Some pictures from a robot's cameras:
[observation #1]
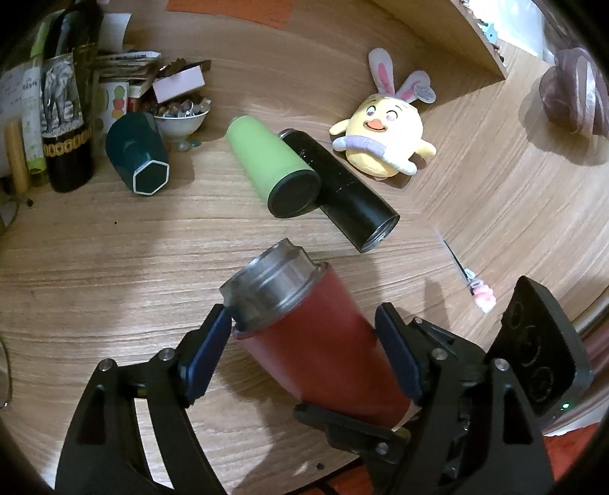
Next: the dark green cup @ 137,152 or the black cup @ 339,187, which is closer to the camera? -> dark green cup
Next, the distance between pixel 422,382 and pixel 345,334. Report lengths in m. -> 0.045
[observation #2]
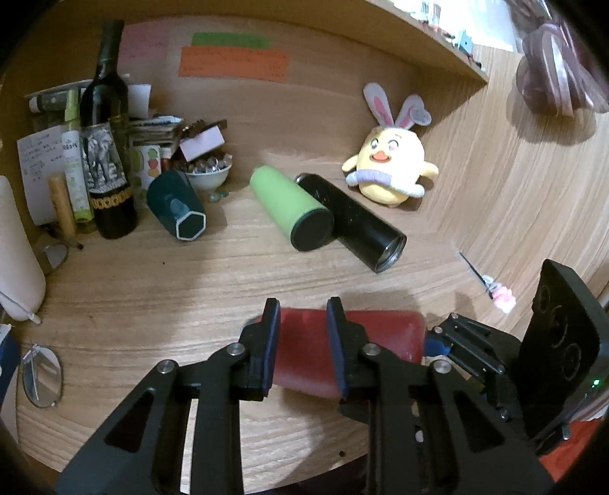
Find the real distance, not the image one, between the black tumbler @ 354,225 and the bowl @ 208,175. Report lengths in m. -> 0.245
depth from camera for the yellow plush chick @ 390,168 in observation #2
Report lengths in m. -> 0.434
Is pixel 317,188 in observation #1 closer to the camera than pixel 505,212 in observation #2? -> yep
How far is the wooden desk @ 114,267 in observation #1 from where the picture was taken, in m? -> 0.150
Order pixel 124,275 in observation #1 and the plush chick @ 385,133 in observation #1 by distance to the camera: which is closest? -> pixel 124,275 in observation #1
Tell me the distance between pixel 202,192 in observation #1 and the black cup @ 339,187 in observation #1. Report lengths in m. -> 0.162
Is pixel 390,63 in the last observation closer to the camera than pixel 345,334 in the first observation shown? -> nope
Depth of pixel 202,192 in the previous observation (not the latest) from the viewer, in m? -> 0.251
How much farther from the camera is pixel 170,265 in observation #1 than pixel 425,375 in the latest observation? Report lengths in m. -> 0.109
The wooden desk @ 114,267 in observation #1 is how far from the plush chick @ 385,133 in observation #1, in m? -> 0.449
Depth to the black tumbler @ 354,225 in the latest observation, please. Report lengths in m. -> 0.309
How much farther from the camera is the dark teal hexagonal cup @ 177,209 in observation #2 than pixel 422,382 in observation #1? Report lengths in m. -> 0.194
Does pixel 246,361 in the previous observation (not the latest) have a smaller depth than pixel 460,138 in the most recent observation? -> yep
